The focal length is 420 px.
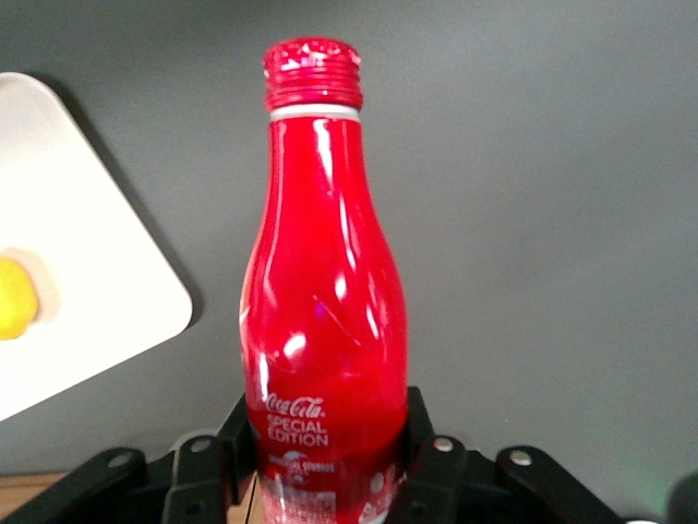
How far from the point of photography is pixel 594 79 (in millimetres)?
398

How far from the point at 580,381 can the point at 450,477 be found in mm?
483

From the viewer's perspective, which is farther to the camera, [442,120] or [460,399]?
[460,399]

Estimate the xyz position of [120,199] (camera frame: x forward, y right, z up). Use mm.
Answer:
(390, -218, 59)

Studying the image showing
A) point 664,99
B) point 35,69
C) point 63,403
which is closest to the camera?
point 35,69

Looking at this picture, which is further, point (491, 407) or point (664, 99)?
point (491, 407)

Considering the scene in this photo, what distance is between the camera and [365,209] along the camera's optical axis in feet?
0.38

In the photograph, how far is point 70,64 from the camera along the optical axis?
358 mm

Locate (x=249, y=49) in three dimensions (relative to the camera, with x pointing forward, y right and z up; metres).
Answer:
(0.366, -0.092, 0.187)

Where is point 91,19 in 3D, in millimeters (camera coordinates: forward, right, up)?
(349, -221, 204)

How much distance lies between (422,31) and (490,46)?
0.07 meters

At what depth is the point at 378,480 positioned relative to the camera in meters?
0.12

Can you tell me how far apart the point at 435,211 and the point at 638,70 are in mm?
234

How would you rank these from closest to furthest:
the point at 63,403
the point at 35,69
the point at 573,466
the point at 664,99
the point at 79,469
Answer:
the point at 79,469, the point at 35,69, the point at 664,99, the point at 63,403, the point at 573,466

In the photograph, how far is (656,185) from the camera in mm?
433

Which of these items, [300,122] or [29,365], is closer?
[300,122]

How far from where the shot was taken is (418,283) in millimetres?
442

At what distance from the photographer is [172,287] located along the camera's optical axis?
41.7 cm

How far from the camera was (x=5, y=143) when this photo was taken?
0.37 m

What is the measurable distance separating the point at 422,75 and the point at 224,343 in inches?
13.02

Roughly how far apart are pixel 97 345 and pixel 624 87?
23.03 inches

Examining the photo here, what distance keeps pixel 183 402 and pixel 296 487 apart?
39.4cm

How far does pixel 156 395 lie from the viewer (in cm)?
45.4
